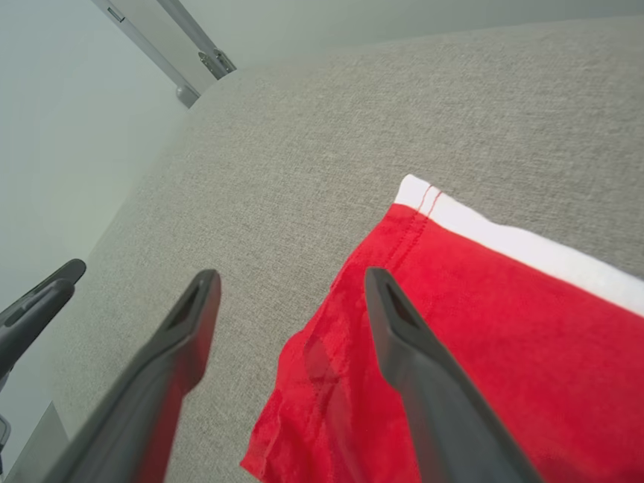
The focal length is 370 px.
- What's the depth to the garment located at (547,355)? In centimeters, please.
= 15.8
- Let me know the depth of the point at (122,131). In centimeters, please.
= 69.1
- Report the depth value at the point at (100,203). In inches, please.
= 27.0
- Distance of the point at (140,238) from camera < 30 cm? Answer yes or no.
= No.
